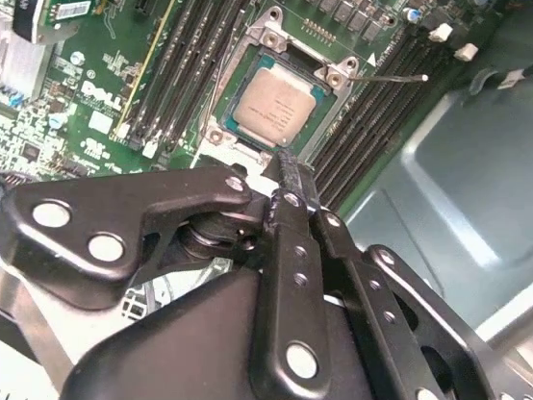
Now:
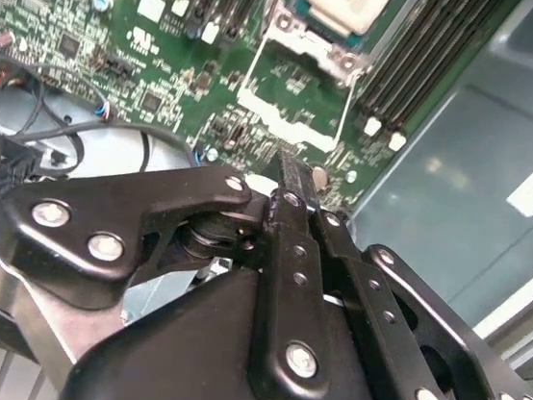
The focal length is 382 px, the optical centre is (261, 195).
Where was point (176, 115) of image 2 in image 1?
hidden
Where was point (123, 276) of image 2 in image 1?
on the gripper
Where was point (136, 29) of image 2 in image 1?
[88, 139]
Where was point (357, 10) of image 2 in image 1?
[279, 127]
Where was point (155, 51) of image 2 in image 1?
[106, 156]
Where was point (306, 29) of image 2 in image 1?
[236, 141]
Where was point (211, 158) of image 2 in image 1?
hidden
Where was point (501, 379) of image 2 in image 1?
on the gripper
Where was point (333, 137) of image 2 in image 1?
hidden
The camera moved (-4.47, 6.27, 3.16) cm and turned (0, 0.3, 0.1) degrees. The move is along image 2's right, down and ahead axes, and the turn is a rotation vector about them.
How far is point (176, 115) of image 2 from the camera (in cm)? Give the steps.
Same point in image 1: hidden, so can't triangulate
Depth by eye ~ 25.7 cm
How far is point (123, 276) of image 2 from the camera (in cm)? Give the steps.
Same point in image 1: it moves with the camera, so can't triangulate
Depth by eye ~ 6.7 cm
